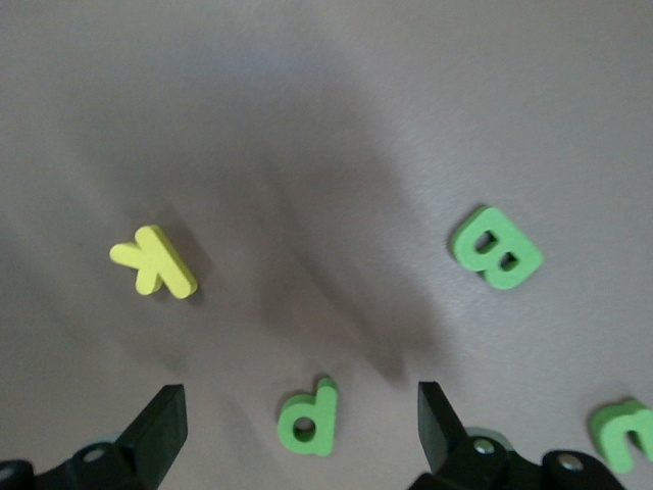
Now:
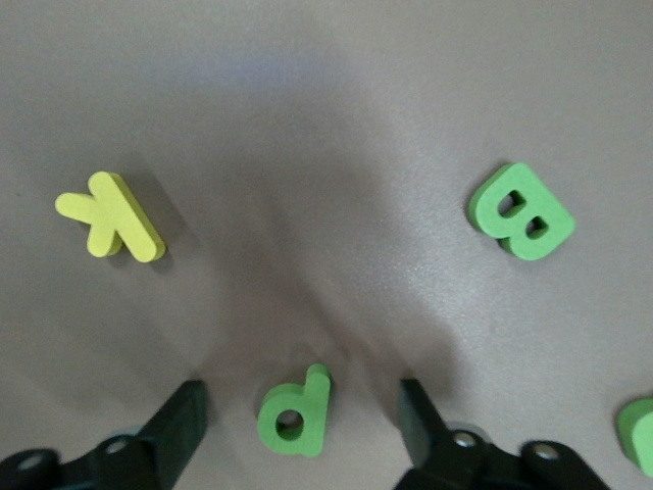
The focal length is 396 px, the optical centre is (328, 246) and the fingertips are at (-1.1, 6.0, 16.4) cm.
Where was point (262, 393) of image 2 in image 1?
[281, 403]
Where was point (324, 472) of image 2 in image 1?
[335, 468]
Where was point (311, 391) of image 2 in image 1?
[321, 401]
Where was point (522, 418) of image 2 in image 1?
[506, 422]
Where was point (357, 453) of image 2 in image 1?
[363, 452]
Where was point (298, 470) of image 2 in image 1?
[313, 466]
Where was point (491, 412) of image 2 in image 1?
[478, 418]
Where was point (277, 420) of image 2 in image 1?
[293, 425]
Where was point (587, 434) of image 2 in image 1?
[563, 436]
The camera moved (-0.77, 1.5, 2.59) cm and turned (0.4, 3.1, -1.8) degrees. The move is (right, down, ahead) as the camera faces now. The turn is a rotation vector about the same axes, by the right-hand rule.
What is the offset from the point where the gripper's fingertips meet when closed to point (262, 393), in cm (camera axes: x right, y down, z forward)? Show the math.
In image 1: (281, 403)
Lens distortion: small
Without the rotation = (281, 403) rotated by (-0.4, -3.1, 1.8) degrees = (254, 406)
Disparity in y = 406 - 393 = 13 px
Pixels from centre = 406 - 246 = 160 px
Depth = (focal length * move down - pixels from centre * move ahead) / disparity = (396 * 1.5 - 160 * 2.59) / 13 = (594 - 414.4) / 13 = 179.6 / 13 = 13.8 cm
Right of the camera = (x - centre x) * depth / focal length = (262 - 328) * 13.8 / 396 = -2.3 cm
Down from the camera = (y - centre y) * depth / focal length = (393 - 246) * 13.8 / 396 = 5.1 cm
Offset = (right, down, depth) - fingertips = (-2.3, 5.1, 13.8) - (-1.1, 6.0, 16.4) = (-1.2, -0.9, -2.6) cm
Is that point where the fingertips would close? maybe
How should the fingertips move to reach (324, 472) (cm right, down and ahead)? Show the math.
In image 1: (335, 468)
Lens distortion: small
Without the rotation = (335, 468) rotated by (-0.4, -3.1, 1.8) degrees = (306, 472)
Disparity in x = 306 - 324 = -18 px
Pixels from centre = 306 - 328 = -22 px
Depth = (focal length * move right - pixels from centre * move ahead) / disparity = (396 * (-0.77) - (-22) * 2.59) / (-18) = (-304.92 - (-56.98)) / (-18) = -247.94 / (-18) = 13.8 cm
Right of the camera = (x - centre x) * depth / focal length = (324 - 328) * 13.8 / 396 = -0.1 cm
Down from the camera = (y - centre y) * depth / focal length = (472 - 246) * 13.8 / 396 = 7.9 cm
Offset = (right, down, depth) - fingertips = (-0.1, 7.9, 13.8) - (-1.1, 6.0, 16.4) = (1.0, 1.9, -2.6) cm
Is that point where the fingertips would close? maybe
